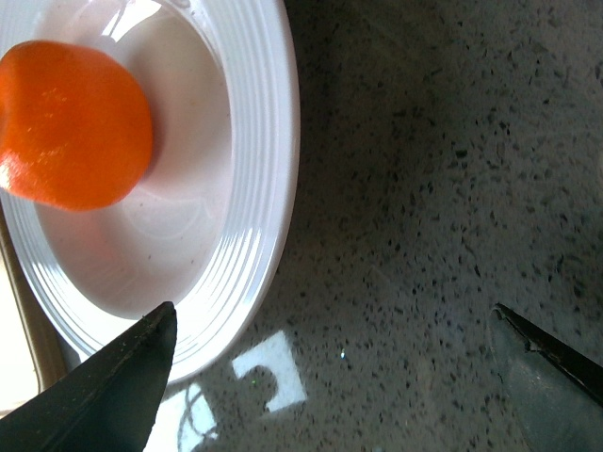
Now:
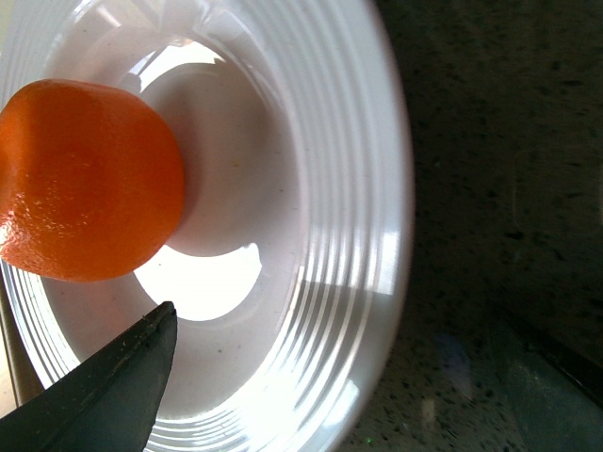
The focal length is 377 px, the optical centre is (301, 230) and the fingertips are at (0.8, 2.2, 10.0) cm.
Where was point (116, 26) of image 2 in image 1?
[88, 2]
